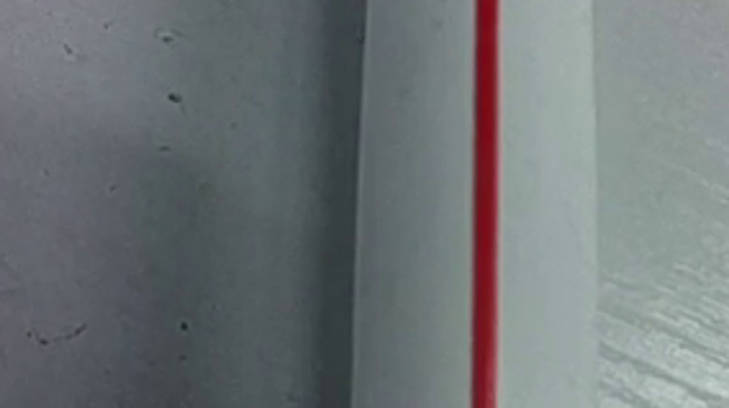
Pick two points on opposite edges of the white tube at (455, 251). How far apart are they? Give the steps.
Physical size: about 2.3 cm
Edge pixels: (358, 251), (594, 251)
Apparent size = 594 - 358 = 236 px
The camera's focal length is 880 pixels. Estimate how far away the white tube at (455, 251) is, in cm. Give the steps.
Depth = focal length * physical size / apparent size = 880 * 2.3 / 236 = 8.6 cm
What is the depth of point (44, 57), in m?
0.106
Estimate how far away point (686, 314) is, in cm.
10.3
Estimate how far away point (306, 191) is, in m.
0.104
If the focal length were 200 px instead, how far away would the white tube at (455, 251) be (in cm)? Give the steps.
Depth = focal length * physical size / apparent size = 200 * 2.3 / 236 = 1.9 cm
